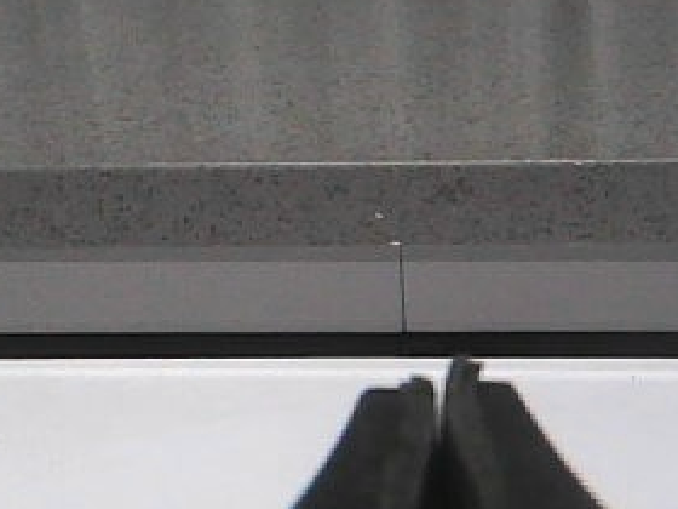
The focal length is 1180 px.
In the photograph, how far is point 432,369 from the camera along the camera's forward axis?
1.800 feet

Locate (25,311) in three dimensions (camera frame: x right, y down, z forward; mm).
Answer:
(-149, 27, 587)

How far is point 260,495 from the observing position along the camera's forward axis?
18.50 inches

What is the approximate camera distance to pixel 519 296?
1.797 feet

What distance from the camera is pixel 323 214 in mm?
533

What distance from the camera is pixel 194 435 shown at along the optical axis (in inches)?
20.24

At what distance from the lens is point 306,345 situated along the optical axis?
57.8cm

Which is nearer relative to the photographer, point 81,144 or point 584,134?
point 584,134

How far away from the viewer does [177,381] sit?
1.827 feet

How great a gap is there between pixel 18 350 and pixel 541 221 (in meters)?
0.263

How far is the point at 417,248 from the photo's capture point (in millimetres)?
535

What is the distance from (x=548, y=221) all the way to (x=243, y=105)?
0.605 feet

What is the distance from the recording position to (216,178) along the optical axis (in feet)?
1.750

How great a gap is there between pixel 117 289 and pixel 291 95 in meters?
0.137

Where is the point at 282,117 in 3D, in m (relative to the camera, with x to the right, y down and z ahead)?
(-0.028, -0.068, 0.590)

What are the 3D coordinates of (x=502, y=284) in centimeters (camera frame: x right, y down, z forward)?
(7.5, 1.4, 54.4)

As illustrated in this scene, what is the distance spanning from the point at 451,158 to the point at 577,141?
0.060 metres

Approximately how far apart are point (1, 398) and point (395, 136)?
21.4 cm

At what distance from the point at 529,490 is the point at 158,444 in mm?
429

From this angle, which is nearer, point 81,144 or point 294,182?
point 294,182
